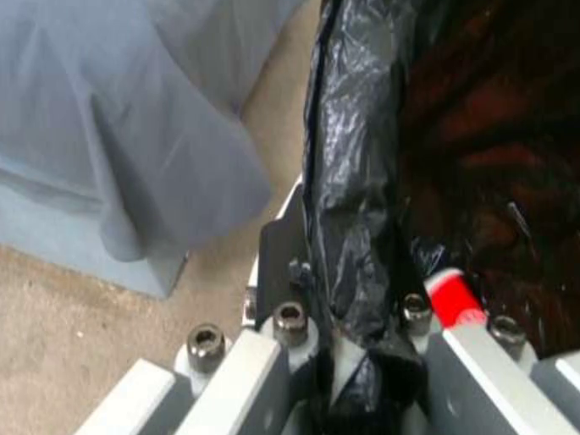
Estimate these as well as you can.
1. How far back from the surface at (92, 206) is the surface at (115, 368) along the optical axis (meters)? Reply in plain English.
The distance from the camera to the surface at (115, 368) exceeds that to the surface at (92, 206) by 0.108 metres.
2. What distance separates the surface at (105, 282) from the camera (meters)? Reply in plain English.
The surface at (105, 282) has a depth from the camera of 0.504 metres.
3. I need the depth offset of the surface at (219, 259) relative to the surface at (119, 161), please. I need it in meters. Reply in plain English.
With the surface at (119, 161) set to zero depth, the surface at (219, 259) sits at 0.211 metres.
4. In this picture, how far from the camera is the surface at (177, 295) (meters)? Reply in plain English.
The depth at the surface at (177, 295) is 0.493 metres.
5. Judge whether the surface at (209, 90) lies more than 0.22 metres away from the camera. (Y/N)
Y
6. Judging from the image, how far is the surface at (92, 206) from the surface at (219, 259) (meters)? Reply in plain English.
The surface at (219, 259) lies at a distance from the surface at (92, 206) of about 0.188 metres.
